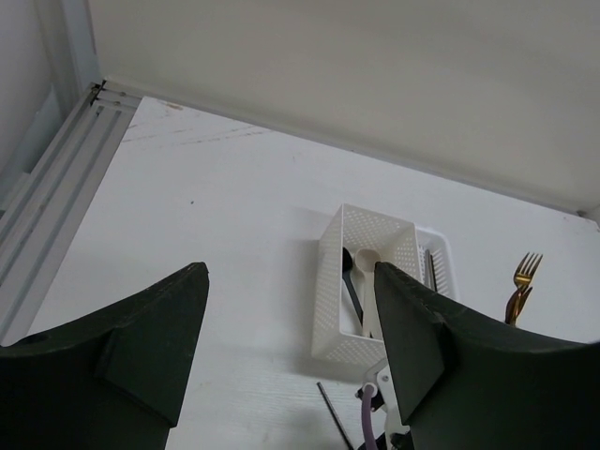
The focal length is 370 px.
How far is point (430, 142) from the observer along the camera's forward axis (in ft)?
2.53

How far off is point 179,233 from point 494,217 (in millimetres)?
650

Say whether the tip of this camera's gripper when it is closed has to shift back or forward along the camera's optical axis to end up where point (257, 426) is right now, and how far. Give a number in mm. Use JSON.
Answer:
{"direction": "forward", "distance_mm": 273}

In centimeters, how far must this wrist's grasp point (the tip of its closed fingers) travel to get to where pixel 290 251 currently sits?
42.4

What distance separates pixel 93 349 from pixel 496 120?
0.81 meters

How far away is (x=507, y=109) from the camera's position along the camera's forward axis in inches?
27.45

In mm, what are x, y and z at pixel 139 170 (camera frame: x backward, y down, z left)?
(-571, -94, 256)

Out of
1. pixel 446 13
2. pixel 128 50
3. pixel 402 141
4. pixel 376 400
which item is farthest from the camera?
pixel 402 141

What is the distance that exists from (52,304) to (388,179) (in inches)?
23.58

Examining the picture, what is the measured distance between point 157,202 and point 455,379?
0.54 meters

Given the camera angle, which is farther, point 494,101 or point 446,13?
point 494,101

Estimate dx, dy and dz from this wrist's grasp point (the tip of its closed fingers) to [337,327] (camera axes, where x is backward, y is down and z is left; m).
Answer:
(-0.272, 0.096, -0.045)

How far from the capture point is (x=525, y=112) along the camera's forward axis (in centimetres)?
70.0

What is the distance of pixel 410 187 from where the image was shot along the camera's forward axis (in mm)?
754

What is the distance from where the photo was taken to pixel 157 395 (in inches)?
3.88

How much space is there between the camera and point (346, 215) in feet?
1.77

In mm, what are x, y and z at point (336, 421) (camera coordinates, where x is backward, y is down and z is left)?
(-452, 237, -41)

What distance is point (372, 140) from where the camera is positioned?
2.540ft

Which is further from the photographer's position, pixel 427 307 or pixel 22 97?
pixel 22 97

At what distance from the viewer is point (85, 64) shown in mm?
661

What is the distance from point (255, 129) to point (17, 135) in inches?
15.43

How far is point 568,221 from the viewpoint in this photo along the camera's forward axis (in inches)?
34.42

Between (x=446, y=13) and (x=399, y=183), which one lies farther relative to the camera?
(x=399, y=183)

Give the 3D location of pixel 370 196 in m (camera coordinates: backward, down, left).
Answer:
(-0.702, -0.065, -0.130)

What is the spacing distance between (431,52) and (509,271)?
1.415ft

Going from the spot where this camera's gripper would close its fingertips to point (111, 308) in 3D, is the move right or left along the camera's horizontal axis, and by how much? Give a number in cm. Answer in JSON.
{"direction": "left", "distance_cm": 4.4}

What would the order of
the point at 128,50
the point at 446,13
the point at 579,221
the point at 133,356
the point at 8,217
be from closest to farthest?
the point at 133,356 → the point at 8,217 → the point at 446,13 → the point at 128,50 → the point at 579,221
